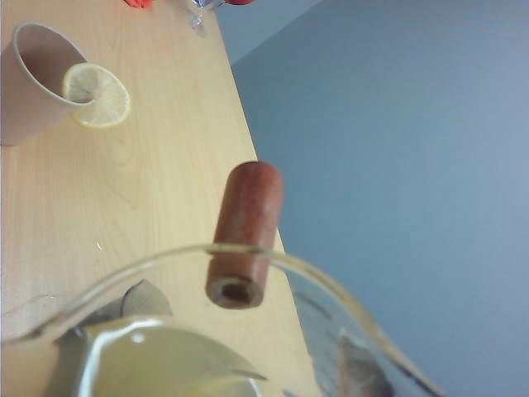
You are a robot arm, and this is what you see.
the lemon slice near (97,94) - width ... 6 cm
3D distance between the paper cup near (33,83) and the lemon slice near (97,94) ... 6 cm
